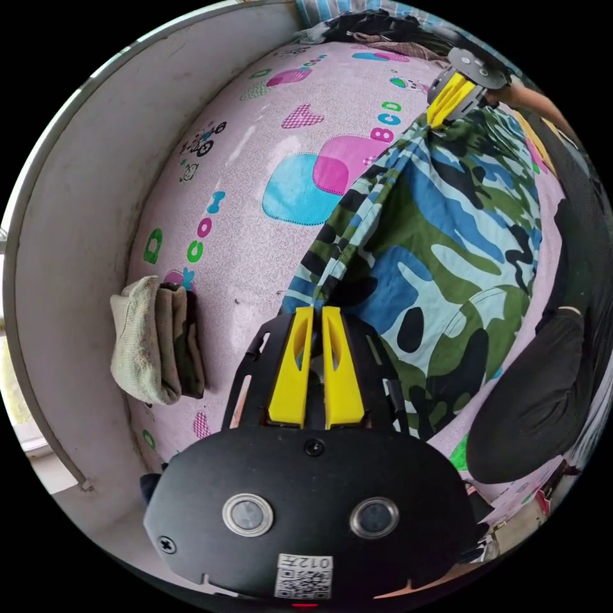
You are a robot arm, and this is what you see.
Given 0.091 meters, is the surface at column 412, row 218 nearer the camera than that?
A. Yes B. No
B
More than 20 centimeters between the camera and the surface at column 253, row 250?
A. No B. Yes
B
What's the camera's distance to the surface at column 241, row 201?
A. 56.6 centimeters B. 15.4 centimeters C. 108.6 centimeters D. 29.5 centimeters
D
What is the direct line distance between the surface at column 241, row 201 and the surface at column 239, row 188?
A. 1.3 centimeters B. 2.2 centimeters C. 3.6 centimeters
C
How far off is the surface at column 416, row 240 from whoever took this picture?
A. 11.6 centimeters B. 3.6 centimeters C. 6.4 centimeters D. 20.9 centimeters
D
